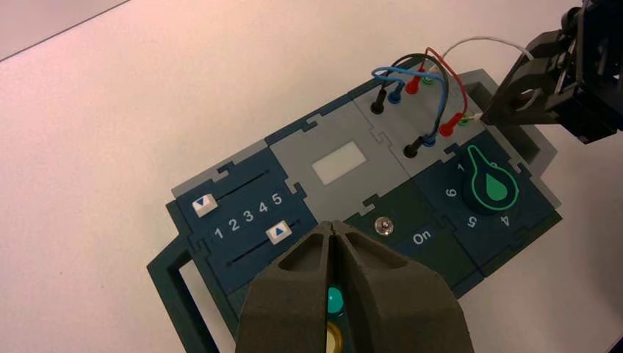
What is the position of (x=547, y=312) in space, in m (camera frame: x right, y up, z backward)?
(0.269, -0.151, -0.357)

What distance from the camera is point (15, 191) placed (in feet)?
1.238

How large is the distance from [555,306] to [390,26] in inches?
16.50

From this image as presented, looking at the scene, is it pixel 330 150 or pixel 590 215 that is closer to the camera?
pixel 330 150

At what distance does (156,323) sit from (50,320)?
4.44 inches

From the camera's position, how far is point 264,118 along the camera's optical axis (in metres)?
0.418

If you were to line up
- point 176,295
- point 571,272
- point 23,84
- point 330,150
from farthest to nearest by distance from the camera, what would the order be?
point 23,84 > point 571,272 > point 330,150 > point 176,295

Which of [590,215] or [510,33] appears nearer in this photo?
[590,215]

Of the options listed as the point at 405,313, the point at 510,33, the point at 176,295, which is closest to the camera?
the point at 405,313

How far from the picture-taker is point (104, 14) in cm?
46.0

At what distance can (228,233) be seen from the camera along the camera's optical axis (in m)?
0.285

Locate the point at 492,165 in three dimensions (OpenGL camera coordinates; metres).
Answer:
(0.172, 0.013, -0.299)

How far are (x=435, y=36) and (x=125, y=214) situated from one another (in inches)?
19.03

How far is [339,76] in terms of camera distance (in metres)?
0.440

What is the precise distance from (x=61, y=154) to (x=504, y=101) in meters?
0.491

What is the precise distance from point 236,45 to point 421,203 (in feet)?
1.096

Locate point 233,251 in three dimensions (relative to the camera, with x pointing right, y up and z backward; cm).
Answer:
(-6.8, -6.3, -28.0)

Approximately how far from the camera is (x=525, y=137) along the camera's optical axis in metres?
0.326

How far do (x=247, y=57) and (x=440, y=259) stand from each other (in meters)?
0.355

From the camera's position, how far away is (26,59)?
1.422ft

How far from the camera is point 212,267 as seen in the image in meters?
0.276

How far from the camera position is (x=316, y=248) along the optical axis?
10.4 cm

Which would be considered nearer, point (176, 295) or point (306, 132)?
point (176, 295)
